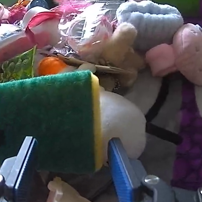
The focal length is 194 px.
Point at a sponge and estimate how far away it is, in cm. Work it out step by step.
Position in the image: (40, 121)
Edge pixels: (40, 76), (44, 170)
Span in the image = sqrt((44 - 40)^2 + (170 - 76)^2) = 94 px
Physical span ≈ 6.4 cm
Distance = focal length * physical span / span in the image = 194 * 6.4 / 94 = 13.2 cm
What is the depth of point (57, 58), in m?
0.19
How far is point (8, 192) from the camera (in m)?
0.07
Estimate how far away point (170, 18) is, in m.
0.18
